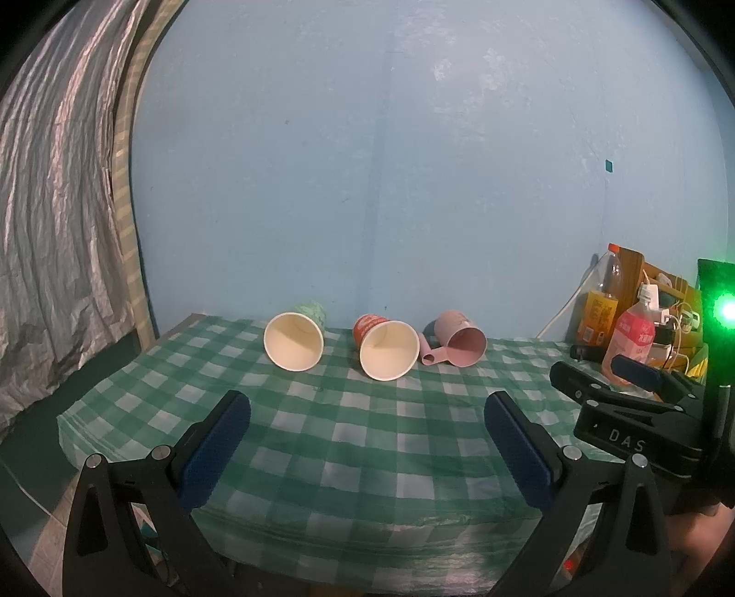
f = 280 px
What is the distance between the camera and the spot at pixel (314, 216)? Roughly 48.6 centimeters from the viewpoint.
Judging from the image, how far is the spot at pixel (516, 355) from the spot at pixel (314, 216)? roughly 47.4 centimeters
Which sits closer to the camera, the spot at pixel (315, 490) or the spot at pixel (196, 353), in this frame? That's the spot at pixel (315, 490).
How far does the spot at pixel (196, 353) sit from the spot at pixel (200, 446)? Straight line: 38.6 centimeters.
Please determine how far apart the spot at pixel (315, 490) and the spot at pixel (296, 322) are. Estimated: 23.6 centimeters.
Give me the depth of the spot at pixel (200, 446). It's about 6.9 centimeters away.
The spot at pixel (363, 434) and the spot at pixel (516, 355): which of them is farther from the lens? The spot at pixel (516, 355) is farther.
